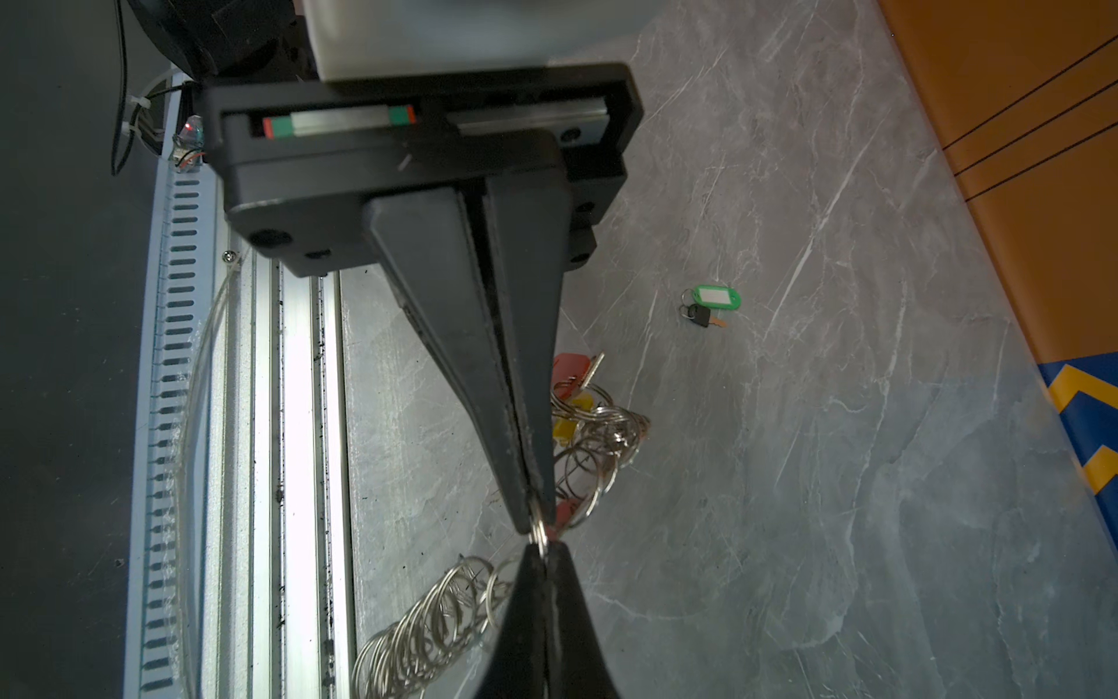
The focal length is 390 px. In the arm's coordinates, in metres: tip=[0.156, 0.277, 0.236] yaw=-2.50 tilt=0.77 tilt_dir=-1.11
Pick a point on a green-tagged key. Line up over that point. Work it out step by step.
Green-tagged key: pixel (716, 297)
Spot straight below the gripper: (493, 492)
Error right in the picture ~ 0.210 m
Error up in the picture ~ 0.163 m
Picture right, in the arm's axes = (cos(yaw), sin(yaw)) = (cos(-2.50), sin(-2.50)) = (-0.801, -0.598)
Picture up, in the arm's axes = (-sin(yaw), cos(yaw)) = (0.598, -0.801)
Move = error right * picture right + error up * picture up = 0.210 * (-0.801, -0.598) + 0.163 * (0.598, -0.801) = (-0.071, -0.256) m
Goal = tip + move = (0.156, 0.277) + (-0.071, -0.256) = (0.085, 0.021) m
Length of the move = sqrt((-0.071)**2 + (-0.256)**2) = 0.266 m
Already lined up (within 0.02 m)? 0.266 >= 0.02, so no
